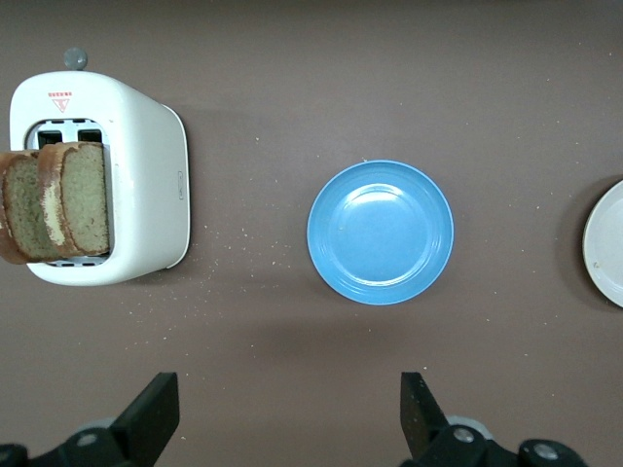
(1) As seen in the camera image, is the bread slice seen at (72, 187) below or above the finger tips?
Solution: above
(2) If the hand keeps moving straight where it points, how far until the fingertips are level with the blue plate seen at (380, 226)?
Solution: 37.2 cm
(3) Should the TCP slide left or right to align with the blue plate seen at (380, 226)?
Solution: right
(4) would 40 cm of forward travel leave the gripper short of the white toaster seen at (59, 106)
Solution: nope
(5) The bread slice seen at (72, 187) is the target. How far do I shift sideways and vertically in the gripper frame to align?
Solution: left: 20.1 cm, up: 9.2 cm
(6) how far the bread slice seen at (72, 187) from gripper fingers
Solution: 27.8 cm
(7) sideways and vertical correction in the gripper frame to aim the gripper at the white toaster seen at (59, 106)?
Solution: left: 24.5 cm, up: 17.5 cm
